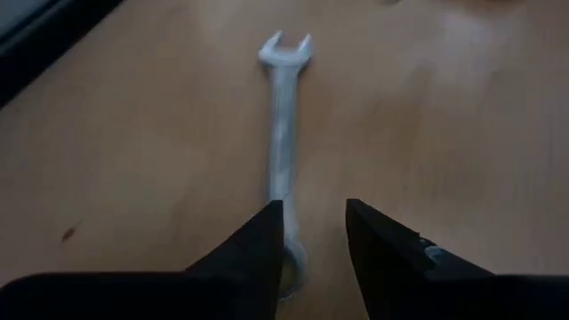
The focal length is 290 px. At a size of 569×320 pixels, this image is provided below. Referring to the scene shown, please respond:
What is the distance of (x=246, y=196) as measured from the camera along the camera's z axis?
0.412 feet

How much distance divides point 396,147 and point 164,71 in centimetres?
13.3

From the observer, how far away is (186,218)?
0.122m

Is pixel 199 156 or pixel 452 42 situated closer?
pixel 199 156

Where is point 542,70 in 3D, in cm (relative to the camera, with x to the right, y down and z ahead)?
(13.4, -4.8, 14.9)

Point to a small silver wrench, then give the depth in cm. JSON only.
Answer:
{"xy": [284, 141], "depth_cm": 13.6}

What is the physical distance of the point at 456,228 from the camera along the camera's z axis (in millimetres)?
114

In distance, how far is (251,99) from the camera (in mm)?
151

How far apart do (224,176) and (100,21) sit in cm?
15.2

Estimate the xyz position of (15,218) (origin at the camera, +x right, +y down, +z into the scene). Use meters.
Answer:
(-0.120, 0.025, 0.127)

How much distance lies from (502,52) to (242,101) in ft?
0.476

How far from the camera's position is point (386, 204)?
121 millimetres

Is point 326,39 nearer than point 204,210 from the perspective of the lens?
No

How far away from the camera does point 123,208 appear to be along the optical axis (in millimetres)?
126

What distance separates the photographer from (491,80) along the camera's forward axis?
0.486 ft

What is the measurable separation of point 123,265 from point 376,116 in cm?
13.0

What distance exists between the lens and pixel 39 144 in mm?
145
